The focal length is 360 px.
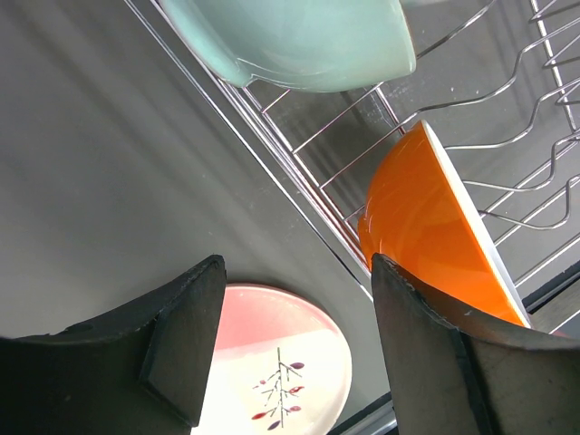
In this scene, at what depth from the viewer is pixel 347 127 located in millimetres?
237

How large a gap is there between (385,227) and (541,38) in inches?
7.92

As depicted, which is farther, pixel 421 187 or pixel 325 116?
pixel 325 116

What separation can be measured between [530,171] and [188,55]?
27.3cm

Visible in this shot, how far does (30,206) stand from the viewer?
0.209 metres

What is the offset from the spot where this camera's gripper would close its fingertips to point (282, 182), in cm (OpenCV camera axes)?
(-0.9, -4.3, 9.1)

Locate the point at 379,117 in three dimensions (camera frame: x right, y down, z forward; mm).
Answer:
(57, -68, 240)

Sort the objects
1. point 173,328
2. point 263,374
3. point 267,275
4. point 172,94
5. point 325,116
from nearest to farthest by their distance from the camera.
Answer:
1. point 173,328
2. point 172,94
3. point 325,116
4. point 267,275
5. point 263,374

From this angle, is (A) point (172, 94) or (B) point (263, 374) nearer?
(A) point (172, 94)

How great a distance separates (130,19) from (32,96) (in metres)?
0.068

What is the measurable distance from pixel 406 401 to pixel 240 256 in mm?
170

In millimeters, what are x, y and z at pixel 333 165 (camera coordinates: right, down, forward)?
(27, -36, 244)

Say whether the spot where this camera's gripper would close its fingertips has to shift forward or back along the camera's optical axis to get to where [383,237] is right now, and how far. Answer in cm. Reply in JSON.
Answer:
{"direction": "forward", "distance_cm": 2.1}

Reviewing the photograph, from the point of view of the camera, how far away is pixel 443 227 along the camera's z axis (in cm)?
13.9

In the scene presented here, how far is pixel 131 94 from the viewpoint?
0.658ft

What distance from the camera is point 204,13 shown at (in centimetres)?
10.3

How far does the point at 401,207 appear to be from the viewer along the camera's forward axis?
0.517ft

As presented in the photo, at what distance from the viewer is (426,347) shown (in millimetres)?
84

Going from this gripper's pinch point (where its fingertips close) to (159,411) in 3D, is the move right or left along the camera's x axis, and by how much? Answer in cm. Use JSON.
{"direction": "left", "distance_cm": 3.3}

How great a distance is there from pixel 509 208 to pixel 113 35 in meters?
0.312

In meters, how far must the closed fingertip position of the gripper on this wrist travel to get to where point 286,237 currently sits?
0.107

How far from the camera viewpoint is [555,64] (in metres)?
0.255

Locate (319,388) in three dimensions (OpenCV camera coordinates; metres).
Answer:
(0.022, 0.148, 0.307)

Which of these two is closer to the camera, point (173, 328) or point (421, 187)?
point (173, 328)

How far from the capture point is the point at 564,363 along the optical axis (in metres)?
0.044

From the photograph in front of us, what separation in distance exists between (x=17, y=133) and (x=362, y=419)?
1.202 feet

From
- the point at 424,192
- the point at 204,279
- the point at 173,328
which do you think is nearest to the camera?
the point at 173,328
